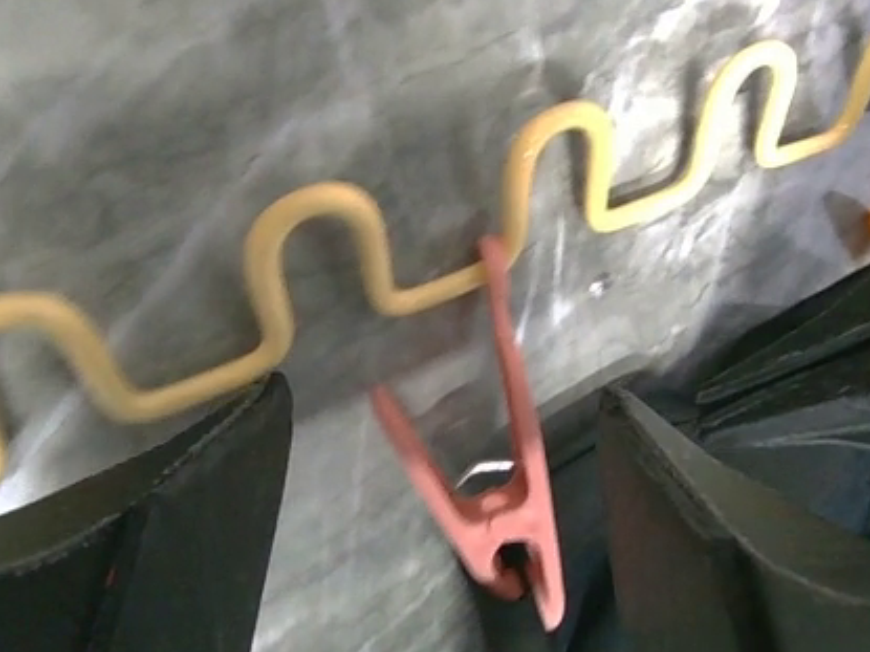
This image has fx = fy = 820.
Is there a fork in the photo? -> No, there isn't.
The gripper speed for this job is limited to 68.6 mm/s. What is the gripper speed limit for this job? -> 68.6 mm/s
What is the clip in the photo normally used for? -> It is used to pinch and hold things in place, such as clothes on a line.
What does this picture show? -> A reddish-pink clip touches a wavy yellow strip on a grey, streaked surface, with dark gripper fingers at the bottom edge.
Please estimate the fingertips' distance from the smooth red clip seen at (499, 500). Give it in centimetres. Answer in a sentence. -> The smooth red clip seen at (499, 500) sits 2.9 centimeters from the gripper's fingertips.
